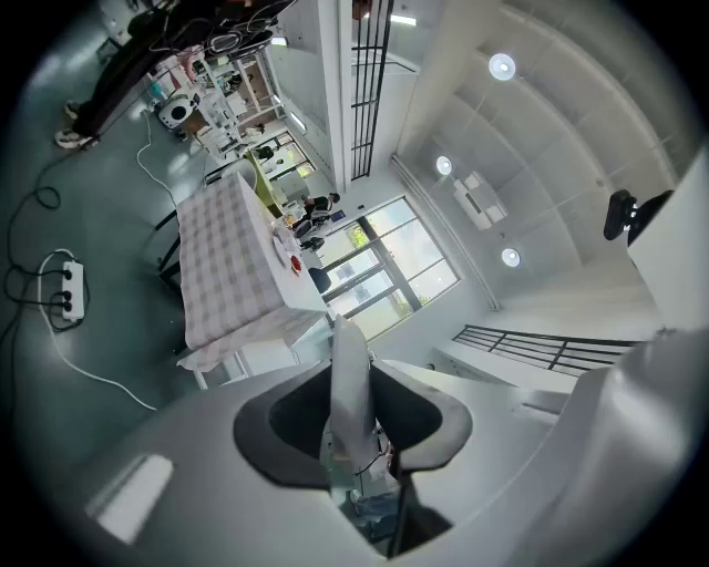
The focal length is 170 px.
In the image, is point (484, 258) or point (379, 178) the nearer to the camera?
point (484, 258)

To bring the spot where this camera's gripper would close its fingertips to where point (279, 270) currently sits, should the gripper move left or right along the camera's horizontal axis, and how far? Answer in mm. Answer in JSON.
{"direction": "left", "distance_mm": 276}

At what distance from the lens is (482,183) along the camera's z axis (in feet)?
10.96

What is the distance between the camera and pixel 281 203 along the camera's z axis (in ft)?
6.19

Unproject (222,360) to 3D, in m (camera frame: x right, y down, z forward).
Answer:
(-0.478, 0.287, 0.481)

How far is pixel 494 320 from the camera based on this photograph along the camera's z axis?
4.16 metres

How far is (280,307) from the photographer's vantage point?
462 millimetres

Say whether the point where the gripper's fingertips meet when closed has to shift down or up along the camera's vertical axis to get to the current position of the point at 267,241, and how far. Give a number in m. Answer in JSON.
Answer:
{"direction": "up", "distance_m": 0.208}

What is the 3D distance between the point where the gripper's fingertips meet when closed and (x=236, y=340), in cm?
50.7

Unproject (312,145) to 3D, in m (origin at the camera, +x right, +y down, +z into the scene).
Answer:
(-1.331, -4.403, 4.459)

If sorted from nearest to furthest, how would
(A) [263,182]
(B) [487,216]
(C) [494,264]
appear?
(A) [263,182], (B) [487,216], (C) [494,264]

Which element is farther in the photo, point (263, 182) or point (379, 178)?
point (379, 178)

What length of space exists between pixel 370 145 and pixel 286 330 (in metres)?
5.35

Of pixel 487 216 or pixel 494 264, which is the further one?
pixel 494 264

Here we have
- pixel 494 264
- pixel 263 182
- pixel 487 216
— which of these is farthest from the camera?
pixel 494 264

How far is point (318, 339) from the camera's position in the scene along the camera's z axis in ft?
10.79

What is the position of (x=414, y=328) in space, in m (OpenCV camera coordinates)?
(1.809, 1.402, 4.732)

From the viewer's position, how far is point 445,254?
5118 mm

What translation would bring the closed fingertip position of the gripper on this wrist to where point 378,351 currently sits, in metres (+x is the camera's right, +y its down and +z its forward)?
(0.684, 1.965, 4.457)

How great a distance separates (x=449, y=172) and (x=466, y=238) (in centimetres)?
212.7

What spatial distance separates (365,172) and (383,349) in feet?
18.84

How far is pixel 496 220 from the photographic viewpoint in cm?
369.8

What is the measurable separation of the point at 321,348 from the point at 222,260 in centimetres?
306.1

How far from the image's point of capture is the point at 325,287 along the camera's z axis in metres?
2.41

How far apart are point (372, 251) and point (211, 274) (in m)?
4.93

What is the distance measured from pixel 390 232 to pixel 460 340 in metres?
4.07

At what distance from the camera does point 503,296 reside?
177.90 inches
